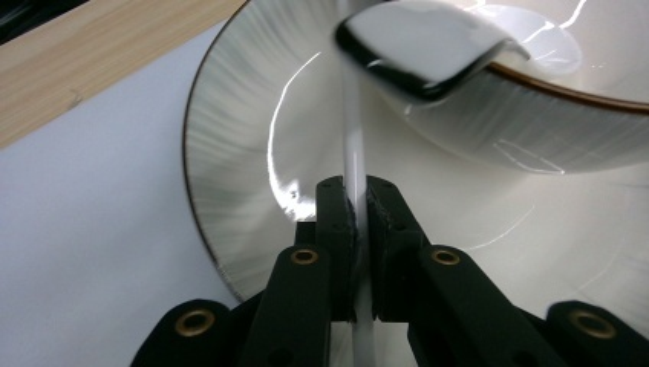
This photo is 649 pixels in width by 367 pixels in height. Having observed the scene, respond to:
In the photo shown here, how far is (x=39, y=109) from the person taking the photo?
17.6 centimetres

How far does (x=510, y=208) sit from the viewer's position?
123mm

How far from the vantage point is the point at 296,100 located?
0.456ft

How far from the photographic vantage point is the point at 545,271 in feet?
0.366

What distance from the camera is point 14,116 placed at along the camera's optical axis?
0.174 meters

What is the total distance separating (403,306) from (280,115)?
0.295 feet

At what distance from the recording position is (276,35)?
0.446 feet

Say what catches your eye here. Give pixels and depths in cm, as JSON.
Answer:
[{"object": "white spoon", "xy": [352, 161], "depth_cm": 10.4}]

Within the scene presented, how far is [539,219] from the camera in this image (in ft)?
0.394

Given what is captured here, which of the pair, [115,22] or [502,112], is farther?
[115,22]

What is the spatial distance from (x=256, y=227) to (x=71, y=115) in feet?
0.362

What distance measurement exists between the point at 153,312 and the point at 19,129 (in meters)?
0.134

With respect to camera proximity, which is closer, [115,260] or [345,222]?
[345,222]

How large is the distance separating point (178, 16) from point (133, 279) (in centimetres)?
15.5

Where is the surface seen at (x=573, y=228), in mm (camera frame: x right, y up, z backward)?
(88, -16, -116)

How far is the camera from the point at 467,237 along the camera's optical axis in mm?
121

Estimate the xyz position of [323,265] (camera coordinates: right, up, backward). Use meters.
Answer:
(0.000, -0.016, -0.065)

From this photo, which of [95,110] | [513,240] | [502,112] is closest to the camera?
[502,112]
